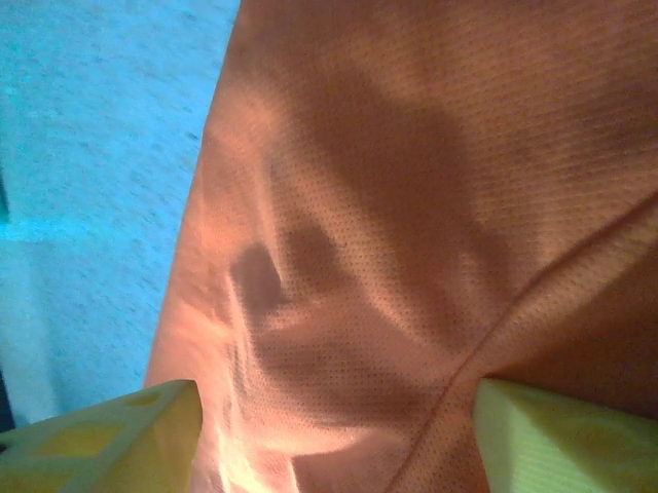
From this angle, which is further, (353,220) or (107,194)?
(107,194)

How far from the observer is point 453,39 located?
0.082 metres

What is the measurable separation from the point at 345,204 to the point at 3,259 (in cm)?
48.3

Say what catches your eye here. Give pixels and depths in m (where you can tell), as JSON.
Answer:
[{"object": "mesh cloth", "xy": [411, 205]}, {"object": "shirt", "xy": [370, 226], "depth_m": 0.100}]

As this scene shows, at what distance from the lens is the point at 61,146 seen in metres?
0.248

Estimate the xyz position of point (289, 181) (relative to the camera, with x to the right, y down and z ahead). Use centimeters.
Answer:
(-1.2, -2.0, 11.5)

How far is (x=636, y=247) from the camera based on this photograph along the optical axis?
68 millimetres

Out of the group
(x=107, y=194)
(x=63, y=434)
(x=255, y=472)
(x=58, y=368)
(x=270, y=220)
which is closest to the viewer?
(x=63, y=434)

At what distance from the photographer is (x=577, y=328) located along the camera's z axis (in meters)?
0.076

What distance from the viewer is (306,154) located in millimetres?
109

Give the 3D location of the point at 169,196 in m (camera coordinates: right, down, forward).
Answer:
(-0.070, -0.023, 0.173)

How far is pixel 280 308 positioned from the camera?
0.406 feet

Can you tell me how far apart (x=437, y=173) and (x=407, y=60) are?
2.6cm

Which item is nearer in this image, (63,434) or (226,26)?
(63,434)

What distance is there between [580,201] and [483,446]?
0.181ft

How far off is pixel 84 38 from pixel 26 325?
13.77 inches

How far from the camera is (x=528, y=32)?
74 mm

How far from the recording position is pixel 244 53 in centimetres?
12.3
